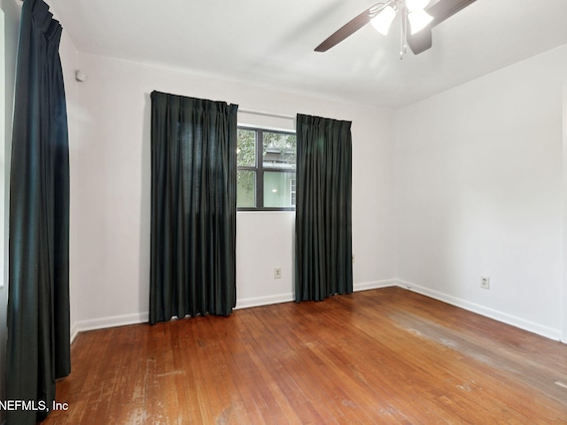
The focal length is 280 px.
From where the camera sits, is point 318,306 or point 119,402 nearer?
point 119,402

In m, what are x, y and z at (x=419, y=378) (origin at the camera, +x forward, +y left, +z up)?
(1.93, -0.92, -1.13)

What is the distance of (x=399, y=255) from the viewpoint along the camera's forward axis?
165 inches

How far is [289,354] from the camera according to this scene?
2.22 metres

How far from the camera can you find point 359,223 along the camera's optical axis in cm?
395

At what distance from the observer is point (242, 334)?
255 cm

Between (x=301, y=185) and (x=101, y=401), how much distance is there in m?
2.63

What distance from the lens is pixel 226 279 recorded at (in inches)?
116

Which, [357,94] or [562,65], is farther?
[357,94]

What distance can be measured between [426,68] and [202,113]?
92.0 inches

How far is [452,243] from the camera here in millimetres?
3439

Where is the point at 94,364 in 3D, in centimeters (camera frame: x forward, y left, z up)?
(201, 138, -111)

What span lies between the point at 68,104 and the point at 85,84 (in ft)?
1.17

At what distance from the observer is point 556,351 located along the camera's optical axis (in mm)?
2305

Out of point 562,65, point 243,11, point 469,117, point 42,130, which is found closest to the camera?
point 42,130

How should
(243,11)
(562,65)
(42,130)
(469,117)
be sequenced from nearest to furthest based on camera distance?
(42,130), (243,11), (562,65), (469,117)

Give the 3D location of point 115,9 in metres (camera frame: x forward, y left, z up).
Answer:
(1.98, 1.21, 1.46)

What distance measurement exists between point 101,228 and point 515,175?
4070 millimetres

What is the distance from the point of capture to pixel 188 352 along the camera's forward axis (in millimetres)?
2205

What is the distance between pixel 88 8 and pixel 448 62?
10.2ft

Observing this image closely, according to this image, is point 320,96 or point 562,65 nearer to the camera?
point 562,65

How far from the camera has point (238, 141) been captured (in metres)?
3.24

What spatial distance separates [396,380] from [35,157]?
8.34ft
